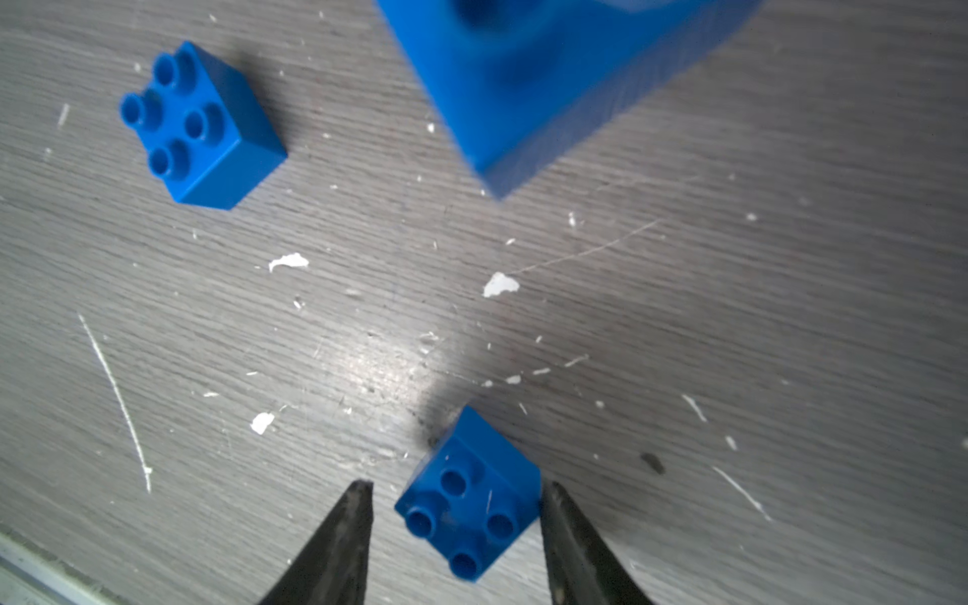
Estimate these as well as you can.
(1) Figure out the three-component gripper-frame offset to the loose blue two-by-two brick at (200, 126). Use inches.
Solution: 3.1in to the left, 3.4in up and 1.8in forward.
